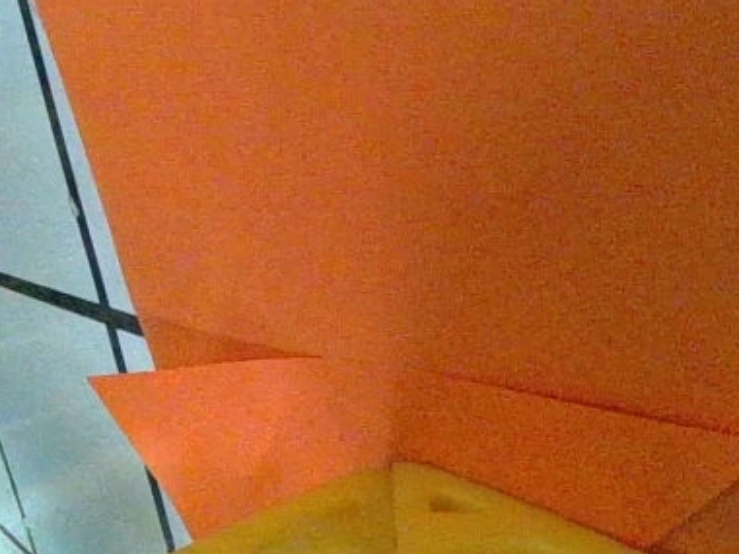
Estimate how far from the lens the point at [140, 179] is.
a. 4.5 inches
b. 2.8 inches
a
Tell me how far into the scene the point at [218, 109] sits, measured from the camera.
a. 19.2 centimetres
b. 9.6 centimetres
b
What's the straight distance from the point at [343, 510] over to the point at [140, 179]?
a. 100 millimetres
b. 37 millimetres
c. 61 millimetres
c
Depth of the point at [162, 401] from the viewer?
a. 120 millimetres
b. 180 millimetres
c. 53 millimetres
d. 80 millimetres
a
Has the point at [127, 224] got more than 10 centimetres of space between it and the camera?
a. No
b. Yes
b
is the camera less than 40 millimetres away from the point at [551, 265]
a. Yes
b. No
b
